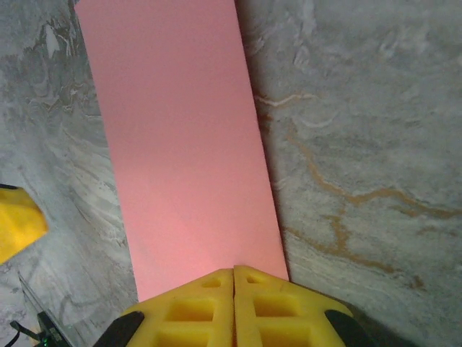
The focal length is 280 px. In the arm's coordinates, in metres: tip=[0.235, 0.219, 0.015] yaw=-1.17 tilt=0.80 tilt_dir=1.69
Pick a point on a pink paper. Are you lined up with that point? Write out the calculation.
Pink paper: pixel (167, 61)
Where the gripper would land if lowered straight down: (239, 278)
Offset right in the picture ≈ -0.029 m
Offset up in the picture ≈ 0.072 m
Picture right, in the arm's axes = (cos(yaw), sin(yaw)) = (cos(-1.17), sin(-1.17)) = (0.390, -0.921)
Picture up, in the arm's axes = (-sin(yaw), cos(yaw)) = (0.921, 0.390)
Move = offset right · picture right + offset up · picture up = -0.029 · (0.390, -0.921) + 0.072 · (0.921, 0.390) = (0.055, 0.055) m
Target = tip + move = (0.235, 0.219) + (0.055, 0.055) = (0.290, 0.274) m
Length of the move = √(0.055² + 0.055²) = 0.078 m
Lined up (within 0.02 m)? 0.078 ≥ 0.02, so no
